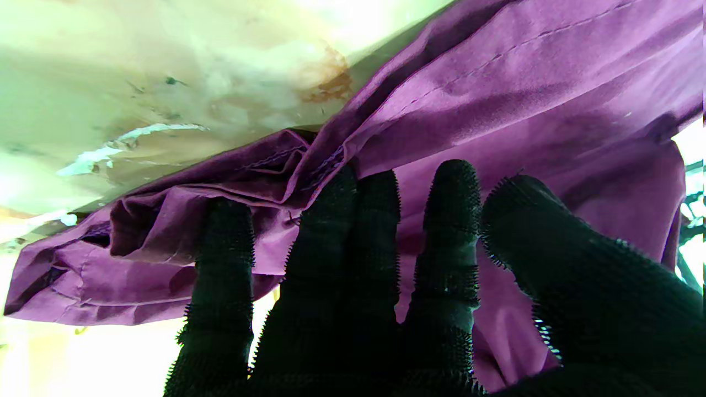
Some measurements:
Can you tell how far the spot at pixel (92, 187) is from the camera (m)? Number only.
0.091
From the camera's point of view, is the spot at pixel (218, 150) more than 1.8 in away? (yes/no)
yes
